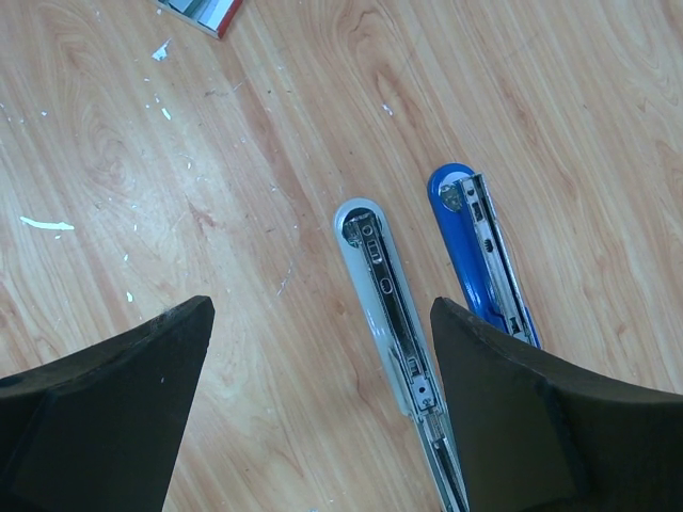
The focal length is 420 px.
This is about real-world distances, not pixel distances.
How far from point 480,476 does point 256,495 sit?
0.229 m

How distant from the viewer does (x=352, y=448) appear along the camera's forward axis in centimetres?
28.8

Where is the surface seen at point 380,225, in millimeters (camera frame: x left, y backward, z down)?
(-27, -267, -18)

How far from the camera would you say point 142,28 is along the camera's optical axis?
0.279 m

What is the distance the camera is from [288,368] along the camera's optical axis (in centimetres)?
28.4

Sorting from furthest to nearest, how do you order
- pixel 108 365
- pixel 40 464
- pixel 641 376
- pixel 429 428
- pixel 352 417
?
pixel 641 376, pixel 352 417, pixel 429 428, pixel 108 365, pixel 40 464

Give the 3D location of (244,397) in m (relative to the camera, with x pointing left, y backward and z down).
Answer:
(0.064, -0.281, 0.098)

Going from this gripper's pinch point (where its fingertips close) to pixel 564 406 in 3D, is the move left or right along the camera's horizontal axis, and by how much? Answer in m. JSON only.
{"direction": "right", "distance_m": 0.042}

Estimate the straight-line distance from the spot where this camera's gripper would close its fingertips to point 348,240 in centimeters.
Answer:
13.6

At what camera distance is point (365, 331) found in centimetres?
29.0

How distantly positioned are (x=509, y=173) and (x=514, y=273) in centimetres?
7.3

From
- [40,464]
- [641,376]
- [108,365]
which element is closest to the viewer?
[40,464]

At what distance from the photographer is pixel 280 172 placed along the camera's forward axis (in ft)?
0.940

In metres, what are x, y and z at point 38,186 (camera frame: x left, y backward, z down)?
(0.198, -0.271, -0.044)

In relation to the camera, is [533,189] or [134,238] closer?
[134,238]

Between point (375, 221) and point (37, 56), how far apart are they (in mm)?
249

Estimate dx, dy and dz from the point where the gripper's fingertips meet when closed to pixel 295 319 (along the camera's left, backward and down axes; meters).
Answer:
(0.023, -0.137, 0.026)

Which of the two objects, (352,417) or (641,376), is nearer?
(352,417)

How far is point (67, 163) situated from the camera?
27.3 centimetres

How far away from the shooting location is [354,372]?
289 mm

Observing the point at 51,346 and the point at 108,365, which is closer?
the point at 108,365

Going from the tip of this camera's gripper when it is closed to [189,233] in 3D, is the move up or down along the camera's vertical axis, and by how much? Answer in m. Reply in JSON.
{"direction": "up", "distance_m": 0.033}

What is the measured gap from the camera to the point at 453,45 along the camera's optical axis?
0.299 metres

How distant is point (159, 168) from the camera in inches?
10.98

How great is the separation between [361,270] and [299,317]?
53 mm

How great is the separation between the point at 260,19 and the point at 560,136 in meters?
0.233

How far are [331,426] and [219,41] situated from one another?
277 mm
